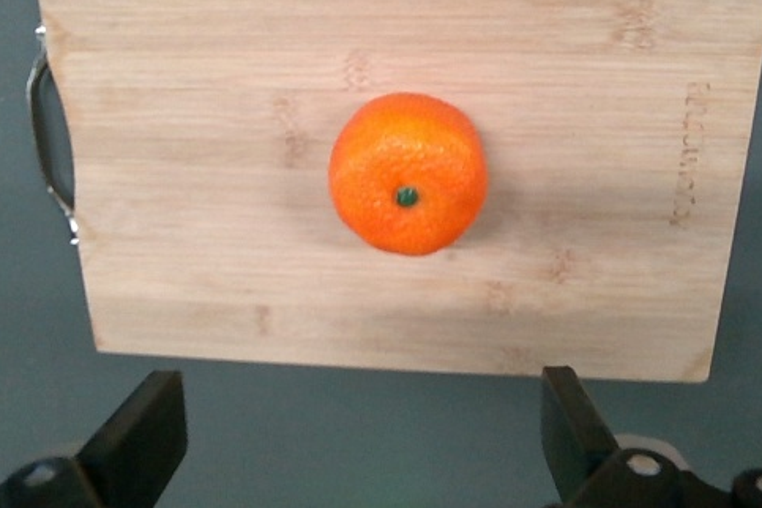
**Question:** The gripper tips — how far from the orange? Measure in centimetres. Answer in JSON.
**Answer:** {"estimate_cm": 9.9}

**Question:** The gripper tips — how far from the wooden cutting board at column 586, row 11? Measure in centimetres. Answer in JSON.
**Answer:** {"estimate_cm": 19.1}

